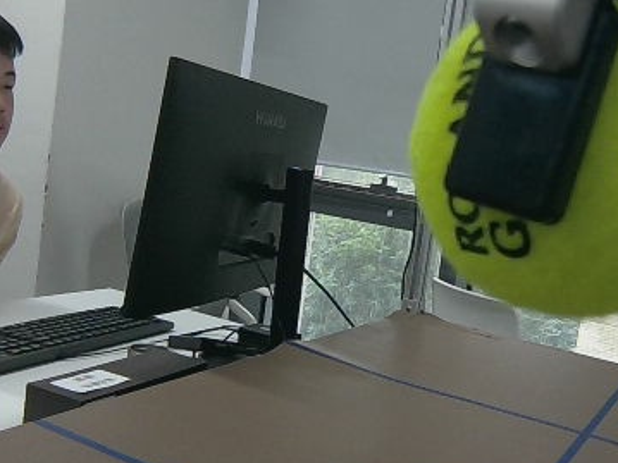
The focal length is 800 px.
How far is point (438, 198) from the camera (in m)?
0.149
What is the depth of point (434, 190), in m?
0.149
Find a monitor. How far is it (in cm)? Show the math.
Pixel: (224, 216)
Edge pixels: (213, 300), (254, 82)
Size in the image = sqrt((254 - 213)^2 + (300 - 82)^2) = 222 px
Actual size: about 31.3 cm
Distance from the camera = focal length * actual size / size in the image = 800 * 31.3 / 222 = 112.8 cm
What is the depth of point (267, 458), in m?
0.682
